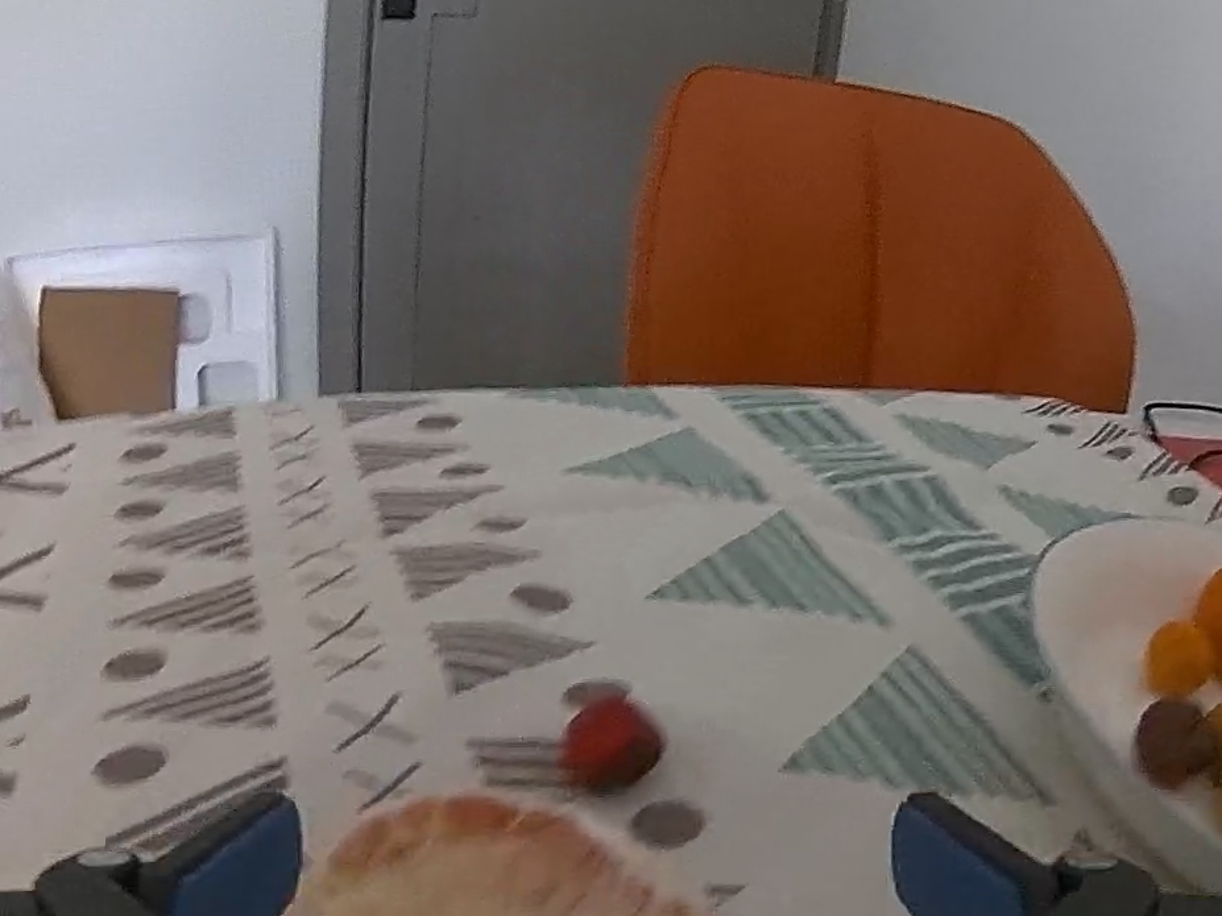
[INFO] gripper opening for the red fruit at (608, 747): 24 millimeters.
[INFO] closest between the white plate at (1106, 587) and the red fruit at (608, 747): The red fruit.
